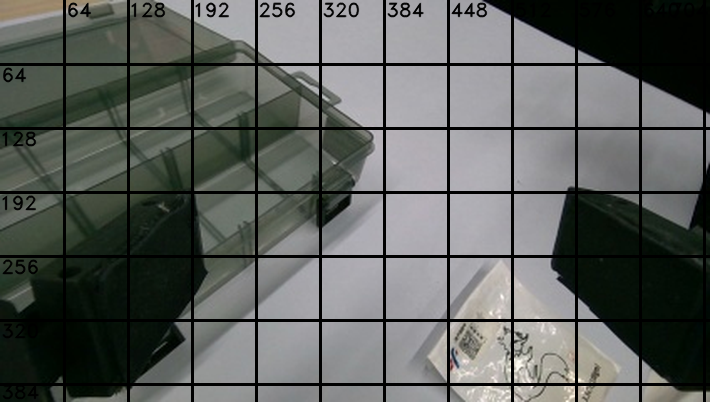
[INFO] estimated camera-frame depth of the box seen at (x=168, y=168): 20 centimeters
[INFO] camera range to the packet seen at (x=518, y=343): 20 centimeters
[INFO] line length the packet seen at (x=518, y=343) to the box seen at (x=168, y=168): 21 centimeters
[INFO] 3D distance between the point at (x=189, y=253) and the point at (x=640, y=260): 9 centimeters
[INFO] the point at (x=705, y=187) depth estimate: 34 centimeters
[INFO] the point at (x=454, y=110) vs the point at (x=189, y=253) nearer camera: the point at (x=189, y=253)
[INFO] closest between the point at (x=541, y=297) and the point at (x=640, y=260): the point at (x=640, y=260)
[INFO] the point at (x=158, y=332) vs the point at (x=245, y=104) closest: the point at (x=158, y=332)
